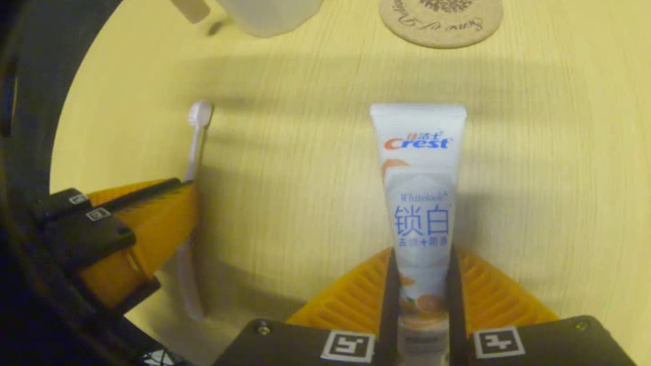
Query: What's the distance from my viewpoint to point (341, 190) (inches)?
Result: roughly 6.4 in
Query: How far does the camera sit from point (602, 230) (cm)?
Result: roughly 10.4 cm
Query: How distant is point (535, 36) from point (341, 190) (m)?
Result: roughly 0.176 m
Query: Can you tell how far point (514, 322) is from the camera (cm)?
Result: roughly 7.0 cm
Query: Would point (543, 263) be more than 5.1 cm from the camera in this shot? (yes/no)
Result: yes
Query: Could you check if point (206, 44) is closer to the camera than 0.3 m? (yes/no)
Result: yes
